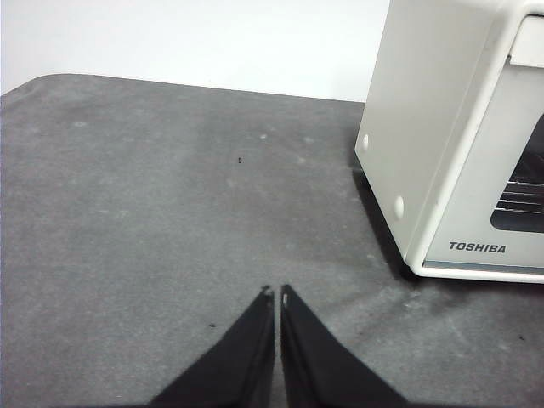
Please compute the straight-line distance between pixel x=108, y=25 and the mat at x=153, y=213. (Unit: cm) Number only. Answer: 42.8
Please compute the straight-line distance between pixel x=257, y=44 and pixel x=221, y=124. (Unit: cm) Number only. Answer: 18.8
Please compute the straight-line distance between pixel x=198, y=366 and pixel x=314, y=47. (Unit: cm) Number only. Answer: 65.0
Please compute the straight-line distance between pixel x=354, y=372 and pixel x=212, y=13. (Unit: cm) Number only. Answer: 64.8
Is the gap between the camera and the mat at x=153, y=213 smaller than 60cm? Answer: yes
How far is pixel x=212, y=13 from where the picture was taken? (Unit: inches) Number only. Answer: 24.2
